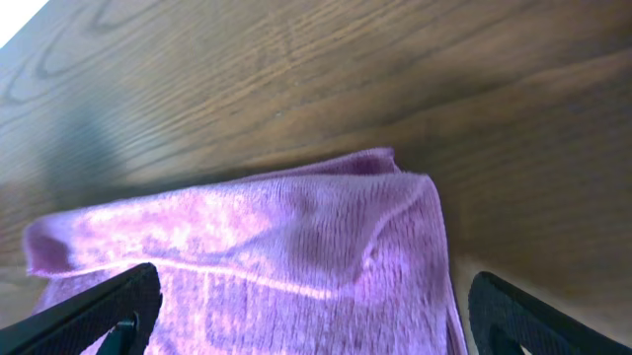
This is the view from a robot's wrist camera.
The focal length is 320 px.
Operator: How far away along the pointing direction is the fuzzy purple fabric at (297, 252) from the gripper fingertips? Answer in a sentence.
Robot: The fuzzy purple fabric at (297, 252) lies ahead of the gripper tips, along the gripper axis, by 48mm.
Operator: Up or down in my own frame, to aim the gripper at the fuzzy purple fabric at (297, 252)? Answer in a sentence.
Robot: In gripper coordinates, pointing straight at the fuzzy purple fabric at (297, 252) requires the gripper to move down.
